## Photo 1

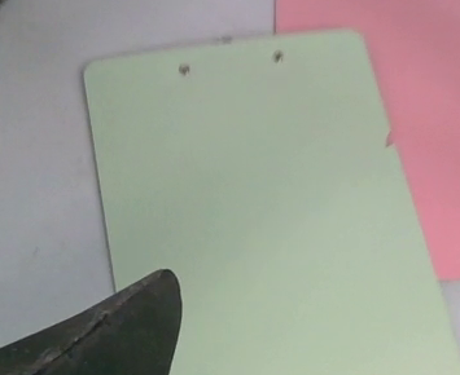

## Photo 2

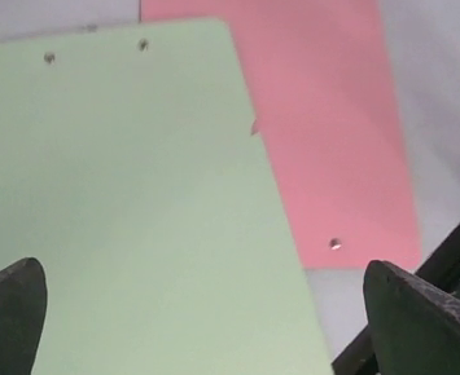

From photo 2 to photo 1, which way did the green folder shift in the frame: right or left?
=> right
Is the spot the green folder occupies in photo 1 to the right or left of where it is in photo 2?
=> right
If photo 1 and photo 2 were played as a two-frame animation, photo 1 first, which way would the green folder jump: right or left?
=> left
